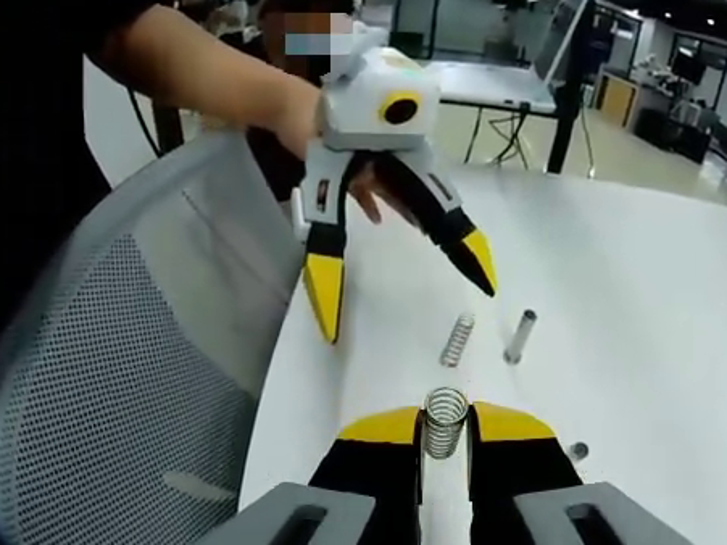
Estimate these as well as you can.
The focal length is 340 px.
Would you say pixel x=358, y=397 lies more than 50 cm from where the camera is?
Nope.
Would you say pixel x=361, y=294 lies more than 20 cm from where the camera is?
Yep.
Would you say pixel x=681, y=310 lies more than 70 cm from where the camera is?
Nope.
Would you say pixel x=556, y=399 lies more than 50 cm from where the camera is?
Nope.
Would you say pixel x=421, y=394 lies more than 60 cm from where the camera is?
Nope.
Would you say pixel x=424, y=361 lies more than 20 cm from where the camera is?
Yep.
